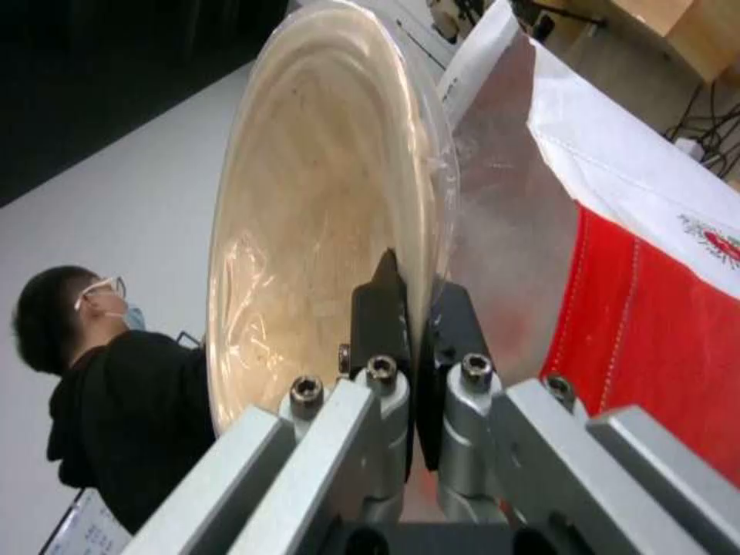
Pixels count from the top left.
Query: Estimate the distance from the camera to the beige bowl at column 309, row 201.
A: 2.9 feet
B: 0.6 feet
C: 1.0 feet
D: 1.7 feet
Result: B
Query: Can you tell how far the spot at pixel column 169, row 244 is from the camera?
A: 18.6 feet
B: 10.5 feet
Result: B
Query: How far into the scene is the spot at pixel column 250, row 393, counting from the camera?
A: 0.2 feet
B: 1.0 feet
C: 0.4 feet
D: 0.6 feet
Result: D
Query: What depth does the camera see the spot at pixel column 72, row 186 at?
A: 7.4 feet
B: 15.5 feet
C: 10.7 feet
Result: C
